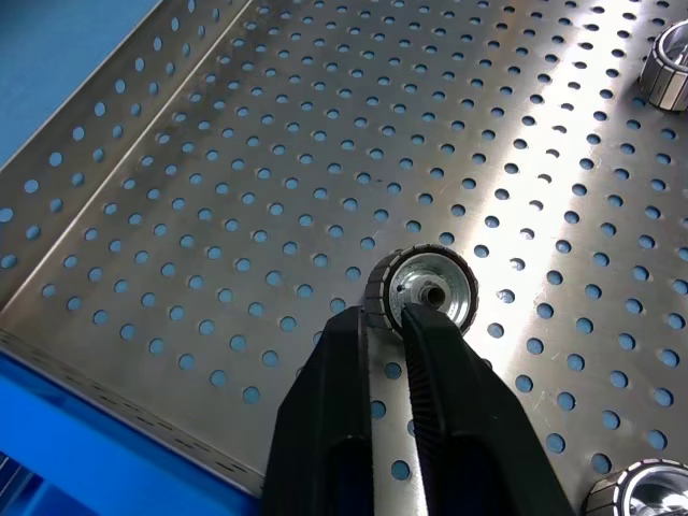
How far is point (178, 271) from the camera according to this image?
18.8 centimetres

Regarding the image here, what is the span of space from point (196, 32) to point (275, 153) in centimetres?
8.8

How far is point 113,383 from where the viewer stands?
168 millimetres

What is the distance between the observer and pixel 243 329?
176 millimetres

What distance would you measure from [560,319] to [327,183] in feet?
0.382

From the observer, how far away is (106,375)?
16.9 cm

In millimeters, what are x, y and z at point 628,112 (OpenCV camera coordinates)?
(137, -72, 205)

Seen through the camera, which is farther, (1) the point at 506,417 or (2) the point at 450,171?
(2) the point at 450,171

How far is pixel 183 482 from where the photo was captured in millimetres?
108

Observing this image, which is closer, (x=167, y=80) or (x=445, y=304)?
(x=445, y=304)

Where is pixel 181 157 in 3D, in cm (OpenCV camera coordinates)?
(-8.4, -5.2, 21.3)

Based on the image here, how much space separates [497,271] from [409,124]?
0.085 m

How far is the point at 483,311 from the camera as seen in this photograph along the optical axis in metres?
0.173

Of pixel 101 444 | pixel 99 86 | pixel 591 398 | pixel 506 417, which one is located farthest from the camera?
pixel 99 86

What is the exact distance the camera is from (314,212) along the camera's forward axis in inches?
7.69

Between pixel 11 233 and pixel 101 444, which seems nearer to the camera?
pixel 101 444

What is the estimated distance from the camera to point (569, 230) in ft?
0.604

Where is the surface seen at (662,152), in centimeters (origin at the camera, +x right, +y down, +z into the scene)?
(14.6, -5.0, 19.6)

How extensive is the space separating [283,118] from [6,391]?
161mm

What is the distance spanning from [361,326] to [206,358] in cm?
10.1

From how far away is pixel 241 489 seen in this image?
124mm

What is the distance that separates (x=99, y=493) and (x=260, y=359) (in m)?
0.072

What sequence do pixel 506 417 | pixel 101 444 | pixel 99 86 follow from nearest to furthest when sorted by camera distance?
pixel 506 417 < pixel 101 444 < pixel 99 86
